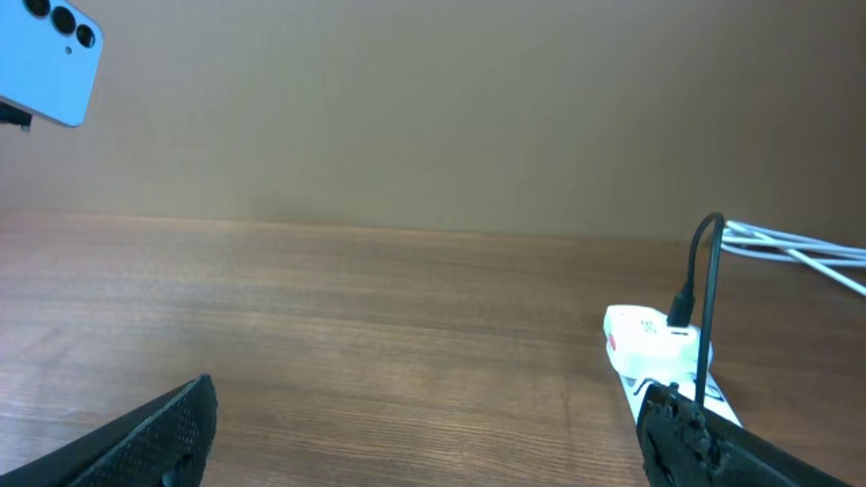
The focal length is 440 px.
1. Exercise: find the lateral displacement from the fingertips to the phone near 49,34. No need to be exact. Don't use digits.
left nine inches
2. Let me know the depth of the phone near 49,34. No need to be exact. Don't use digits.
ten inches
